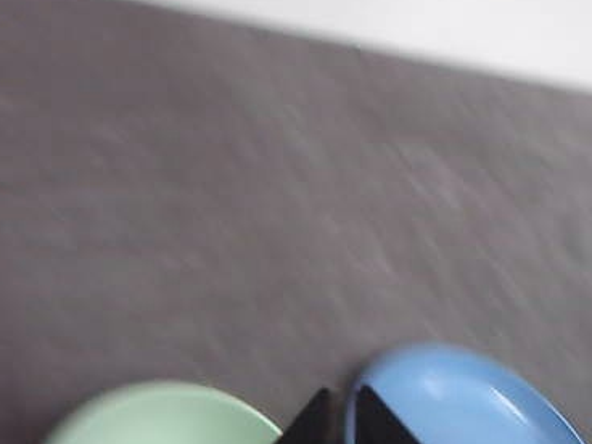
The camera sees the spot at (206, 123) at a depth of 64.2 cm.
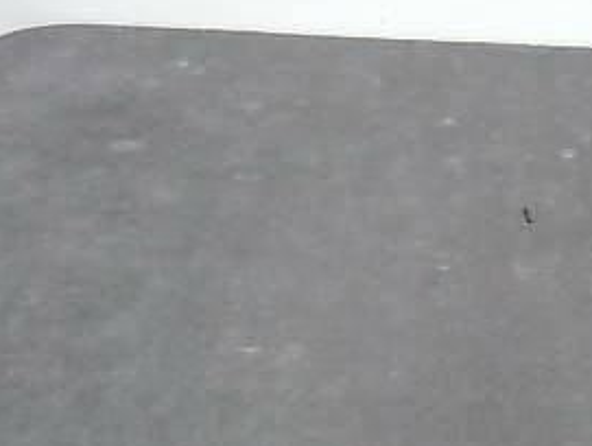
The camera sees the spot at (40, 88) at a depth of 62.7 cm.
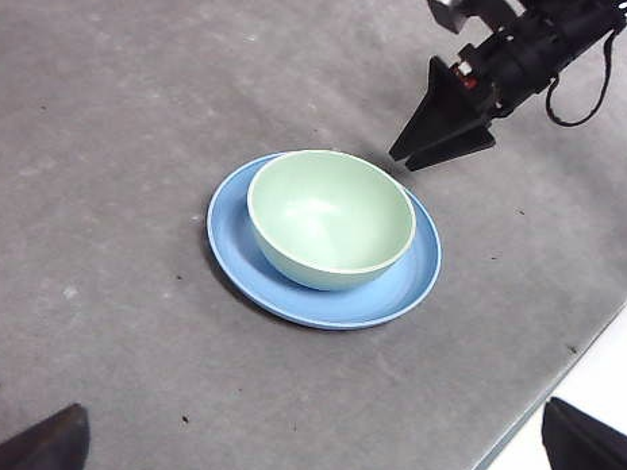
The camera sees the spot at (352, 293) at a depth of 49.3 cm.
